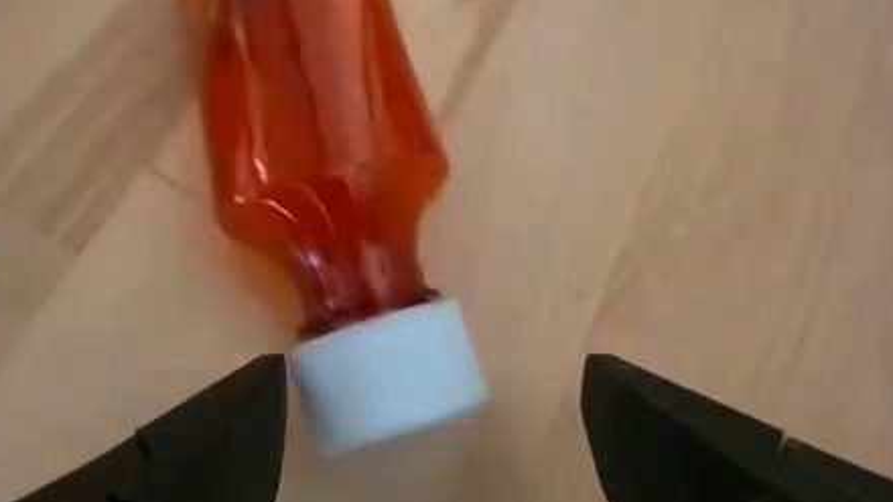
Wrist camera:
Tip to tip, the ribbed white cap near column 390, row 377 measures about 0.027 m.
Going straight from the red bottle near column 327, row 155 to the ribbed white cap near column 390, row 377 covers 0.035 m.
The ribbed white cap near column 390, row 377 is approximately 0.018 m in width.
